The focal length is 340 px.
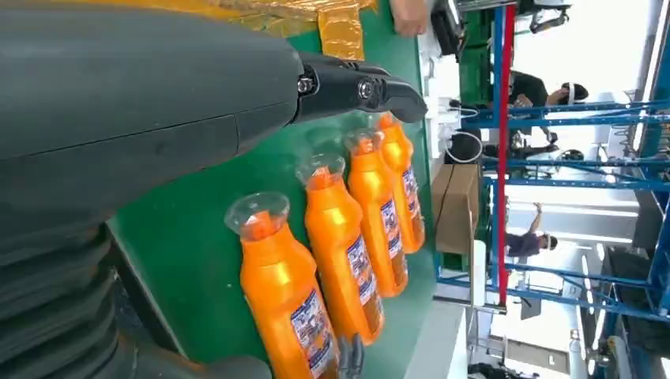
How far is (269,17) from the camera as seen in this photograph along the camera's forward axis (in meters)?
0.387

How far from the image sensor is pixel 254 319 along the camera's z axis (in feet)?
1.252

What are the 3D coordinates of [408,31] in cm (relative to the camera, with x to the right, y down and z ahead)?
(14.9, -34.8, 73.3)

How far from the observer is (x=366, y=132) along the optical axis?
1.804ft

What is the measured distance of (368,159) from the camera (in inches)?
21.09

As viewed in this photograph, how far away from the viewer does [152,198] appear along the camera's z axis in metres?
0.282

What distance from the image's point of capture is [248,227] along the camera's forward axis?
339mm

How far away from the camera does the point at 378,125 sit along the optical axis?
61.3cm

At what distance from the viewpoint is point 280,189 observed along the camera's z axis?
1.399 ft

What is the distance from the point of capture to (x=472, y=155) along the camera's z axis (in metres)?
1.013
